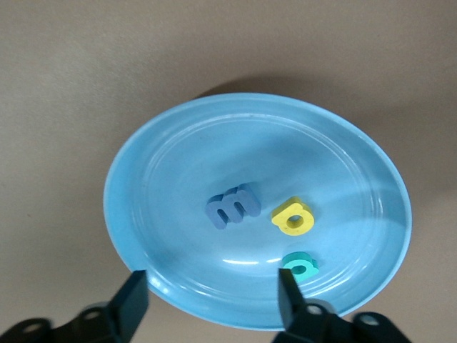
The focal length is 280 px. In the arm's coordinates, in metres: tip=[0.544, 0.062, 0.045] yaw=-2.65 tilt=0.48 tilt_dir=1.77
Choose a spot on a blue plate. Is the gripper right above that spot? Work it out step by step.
Blue plate: at (281, 146)
Going straight down, the gripper lands at: (225, 230)
Gap right in the picture ≈ 0.035 m
Gap up in the picture ≈ 0.066 m
Picture right, in the arm's axes = (cos(yaw), sin(yaw)) = (cos(-2.65), sin(-2.65)) = (-0.882, -0.472)
Picture up, in the arm's axes = (-sin(yaw), cos(yaw)) = (0.472, -0.882)
Move = gap right × picture right + gap up × picture up = 0.035 × (-0.882, -0.472) + 0.066 × (0.472, -0.882) = (0.000, -0.075) m
Goal = tip + move = (0.544, 0.062) + (0.000, -0.075) = (0.544, -0.013) m
Length of the move = √(0.000² + (-0.075)²) = 0.075 m
Lined up (within 0.02 m)? 0.075 ≥ 0.02, so no
